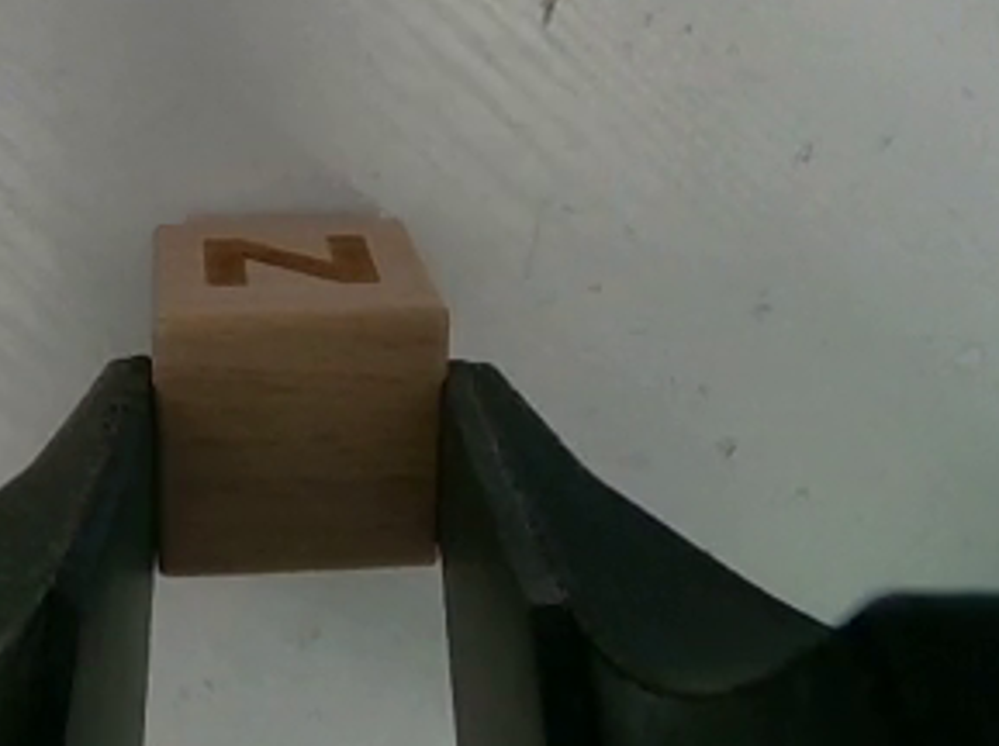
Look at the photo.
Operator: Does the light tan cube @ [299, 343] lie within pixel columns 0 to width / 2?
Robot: yes
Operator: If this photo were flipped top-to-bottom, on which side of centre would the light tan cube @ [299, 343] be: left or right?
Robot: left
